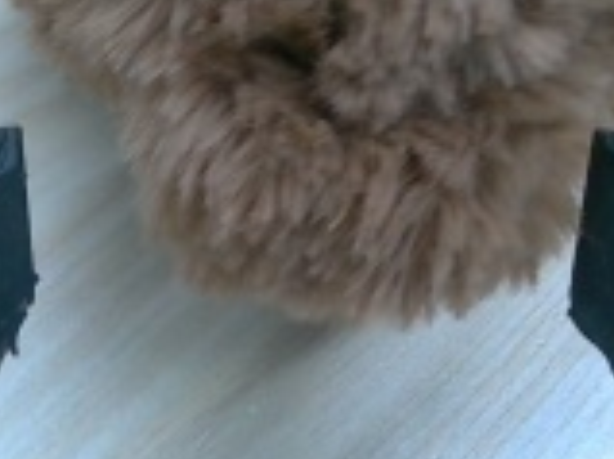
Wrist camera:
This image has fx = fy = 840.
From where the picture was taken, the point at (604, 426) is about 16 centimetres away.
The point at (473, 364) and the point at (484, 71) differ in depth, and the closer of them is the point at (484, 71).
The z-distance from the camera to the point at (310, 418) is 15 centimetres.
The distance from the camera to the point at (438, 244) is 11 centimetres.
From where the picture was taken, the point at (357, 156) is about 10 centimetres away.
